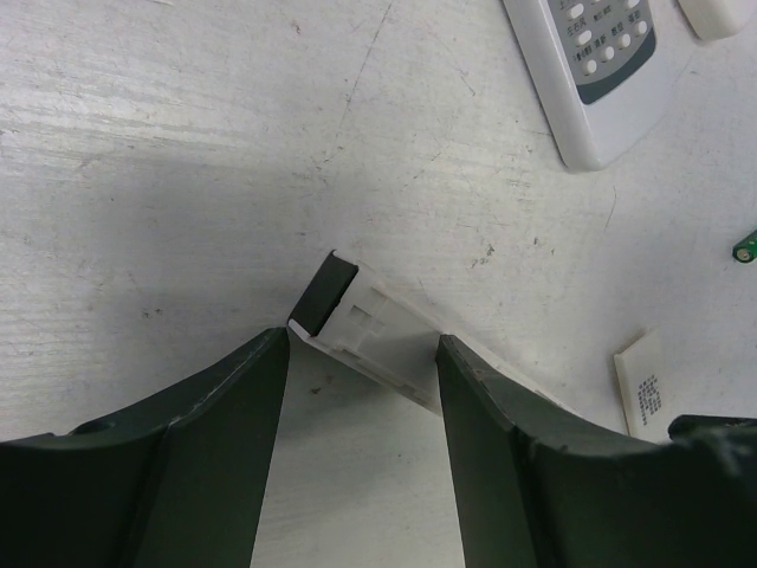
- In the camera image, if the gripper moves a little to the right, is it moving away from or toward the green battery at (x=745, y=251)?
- toward
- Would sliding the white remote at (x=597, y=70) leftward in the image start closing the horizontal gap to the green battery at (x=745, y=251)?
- no
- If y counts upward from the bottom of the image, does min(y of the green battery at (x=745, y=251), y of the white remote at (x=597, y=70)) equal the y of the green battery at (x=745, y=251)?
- yes
